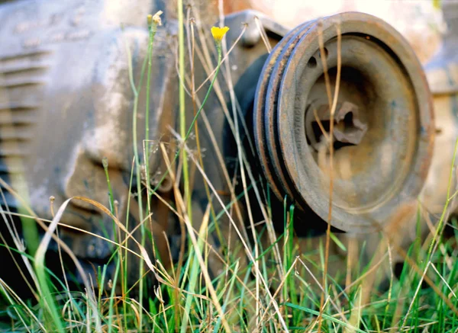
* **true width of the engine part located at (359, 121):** 195 millimetres
